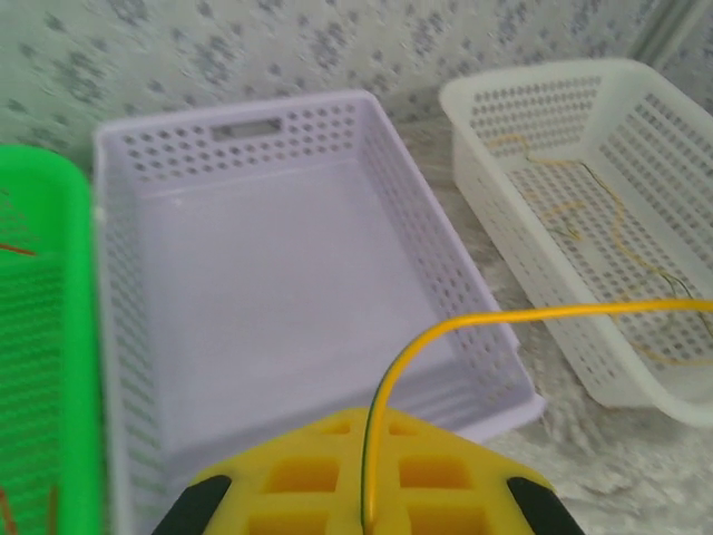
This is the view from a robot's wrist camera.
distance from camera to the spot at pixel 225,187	17.7 inches
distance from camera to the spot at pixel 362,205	17.9 inches
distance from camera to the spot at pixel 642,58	25.0 inches
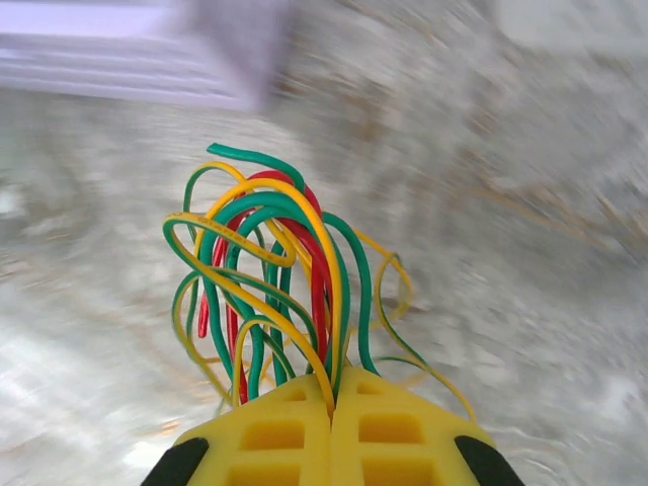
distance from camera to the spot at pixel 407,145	6.9 inches
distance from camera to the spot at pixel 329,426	2.6 inches
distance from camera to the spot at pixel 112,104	8.1 inches
